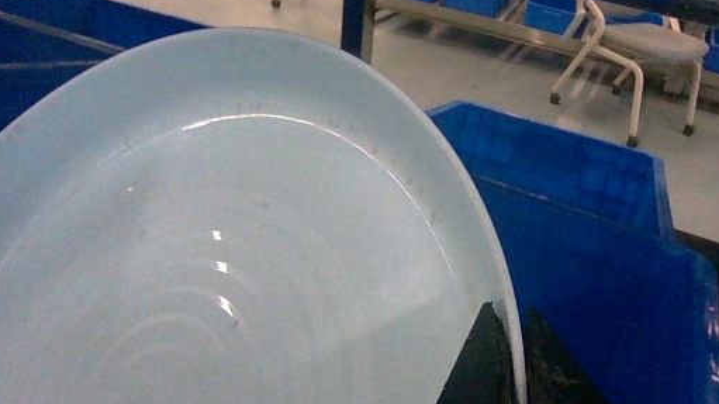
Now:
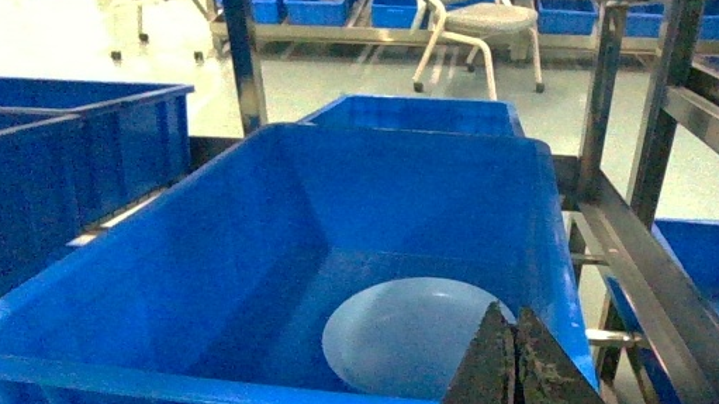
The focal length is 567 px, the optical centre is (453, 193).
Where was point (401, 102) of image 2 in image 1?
[523, 123]
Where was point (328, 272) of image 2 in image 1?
hidden
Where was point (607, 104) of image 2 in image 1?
out of view
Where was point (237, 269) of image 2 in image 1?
hidden
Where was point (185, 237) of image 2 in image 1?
hidden
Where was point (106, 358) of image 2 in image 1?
out of view
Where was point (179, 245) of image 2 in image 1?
hidden
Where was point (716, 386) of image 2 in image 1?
out of view
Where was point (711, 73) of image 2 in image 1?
out of view
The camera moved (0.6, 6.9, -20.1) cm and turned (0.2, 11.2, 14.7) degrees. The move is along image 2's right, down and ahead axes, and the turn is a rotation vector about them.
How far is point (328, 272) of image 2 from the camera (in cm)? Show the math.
Same point in image 1: hidden, so can't triangulate
Estimated depth ≈ 67.1 cm
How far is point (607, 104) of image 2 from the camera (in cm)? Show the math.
Same point in image 1: out of view, so can't triangulate
Estimated depth ≈ 104.0 cm
